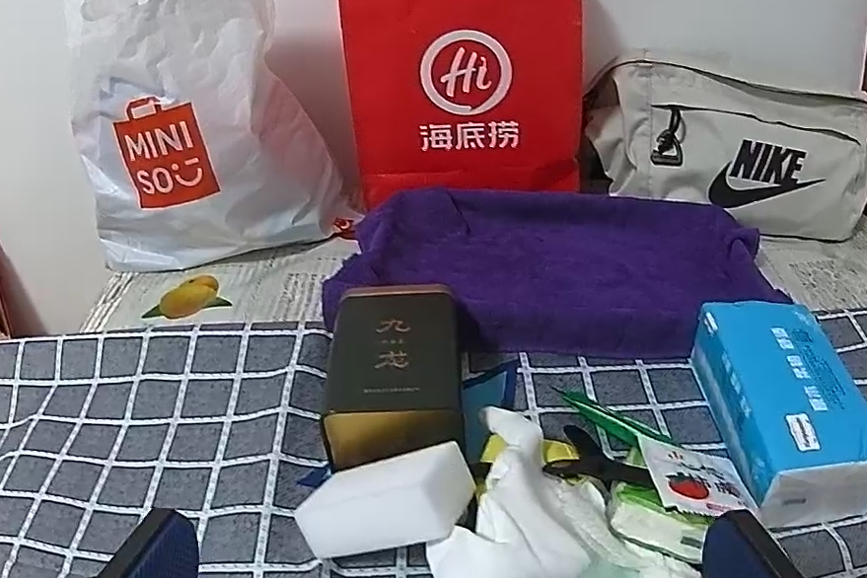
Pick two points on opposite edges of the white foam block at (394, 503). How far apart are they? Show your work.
Physical size ≈ 9.2 cm
Edges: (300, 530), (473, 482)
Size in the image = √((473 - 300)² + (530 - 482)²) = 180 px
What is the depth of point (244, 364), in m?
0.430
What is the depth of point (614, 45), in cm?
64.2
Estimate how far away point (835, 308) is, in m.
0.496
